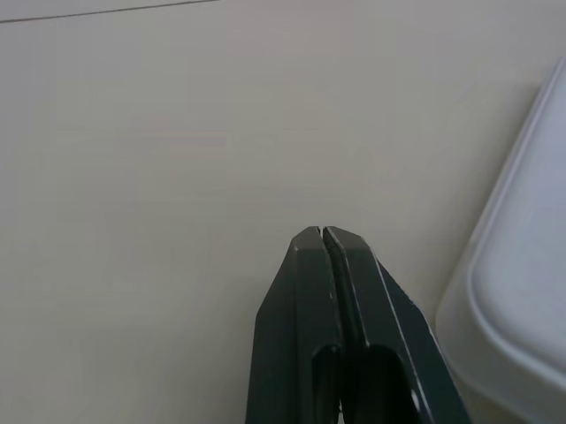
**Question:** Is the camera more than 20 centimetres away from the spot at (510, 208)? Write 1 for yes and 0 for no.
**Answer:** 0

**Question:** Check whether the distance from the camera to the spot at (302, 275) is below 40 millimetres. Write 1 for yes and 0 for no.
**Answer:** 0

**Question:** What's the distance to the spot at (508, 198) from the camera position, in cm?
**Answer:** 11.1 centimetres.

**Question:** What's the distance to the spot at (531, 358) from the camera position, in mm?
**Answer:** 71 millimetres.

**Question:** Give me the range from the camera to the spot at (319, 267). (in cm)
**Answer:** 7.0 centimetres.

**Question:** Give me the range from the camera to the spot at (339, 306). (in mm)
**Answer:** 64 millimetres.

